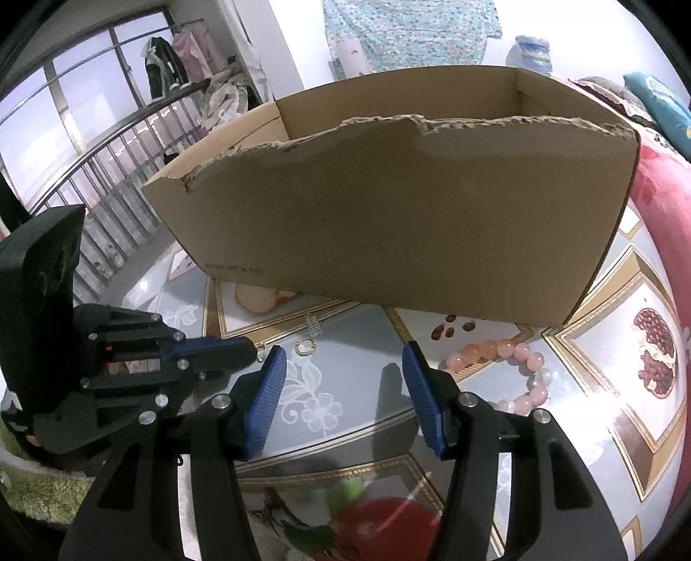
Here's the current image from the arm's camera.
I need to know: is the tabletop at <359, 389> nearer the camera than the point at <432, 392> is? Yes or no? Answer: No.
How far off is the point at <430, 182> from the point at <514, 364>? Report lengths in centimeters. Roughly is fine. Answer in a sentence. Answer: The point at <514, 364> and the point at <430, 182> are 10 centimeters apart.
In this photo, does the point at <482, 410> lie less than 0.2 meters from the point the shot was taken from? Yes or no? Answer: Yes.
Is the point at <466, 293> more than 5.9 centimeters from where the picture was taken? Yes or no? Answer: Yes.
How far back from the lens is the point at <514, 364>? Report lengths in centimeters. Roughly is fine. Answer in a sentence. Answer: The point at <514, 364> is at a depth of 11 centimeters.
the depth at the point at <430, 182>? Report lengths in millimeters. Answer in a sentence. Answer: Along the camera's viewing axis, the point at <430, 182> is 84 millimeters out.
